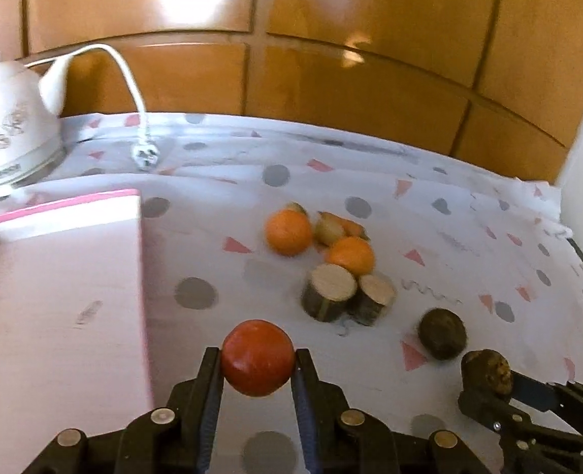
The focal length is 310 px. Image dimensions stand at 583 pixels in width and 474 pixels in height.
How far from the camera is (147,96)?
0.413m

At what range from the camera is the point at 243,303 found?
0.215m

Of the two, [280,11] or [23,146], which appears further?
[280,11]

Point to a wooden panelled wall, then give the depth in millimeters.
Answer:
[258, 22], 373 millimeters

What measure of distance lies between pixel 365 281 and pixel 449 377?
10.1 cm

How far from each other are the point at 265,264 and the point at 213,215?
0.076 meters

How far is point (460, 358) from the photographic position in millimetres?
215

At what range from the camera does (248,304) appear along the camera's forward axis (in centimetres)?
21.5

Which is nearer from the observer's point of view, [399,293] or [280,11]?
[399,293]

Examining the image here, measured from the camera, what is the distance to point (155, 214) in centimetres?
27.1

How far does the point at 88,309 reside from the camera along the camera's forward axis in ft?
0.586

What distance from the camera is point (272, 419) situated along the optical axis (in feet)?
0.501

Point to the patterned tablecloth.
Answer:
[359, 164]

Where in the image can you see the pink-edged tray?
[29,306]

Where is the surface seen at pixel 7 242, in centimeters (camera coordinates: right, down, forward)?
(-27.0, -0.5, 20.8)

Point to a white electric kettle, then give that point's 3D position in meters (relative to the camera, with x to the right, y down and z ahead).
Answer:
(6, 134), at (-0.327, -0.138, 0.238)

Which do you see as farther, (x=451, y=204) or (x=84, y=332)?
(x=451, y=204)

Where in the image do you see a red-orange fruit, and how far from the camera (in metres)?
(256, 356), 0.106 metres

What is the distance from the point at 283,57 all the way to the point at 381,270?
1.111 feet

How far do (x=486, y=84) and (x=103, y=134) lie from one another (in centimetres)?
65.3

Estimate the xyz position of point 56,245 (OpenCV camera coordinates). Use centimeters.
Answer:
(-20.4, 0.1, 21.7)

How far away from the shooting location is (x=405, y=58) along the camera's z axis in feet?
1.376
